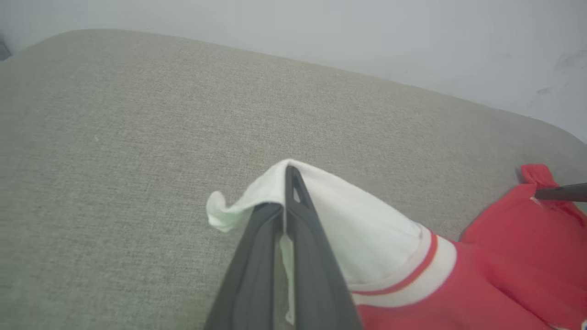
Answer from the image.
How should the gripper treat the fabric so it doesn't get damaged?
Pinch it gently and move it slowly, without yanking it.
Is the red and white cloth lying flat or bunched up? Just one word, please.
Bunched
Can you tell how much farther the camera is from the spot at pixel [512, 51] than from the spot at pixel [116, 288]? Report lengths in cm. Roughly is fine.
Around 40 cm deeper.
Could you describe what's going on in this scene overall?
A gripper with dark fingers is at a piece of red and white fabric, with the white part rising to a peak at the fingertips. The fabric is over a plain grey-beige surface, with a pale wall behind it. At the right edge, another dark tool appears to be touching a red part of the fabric.
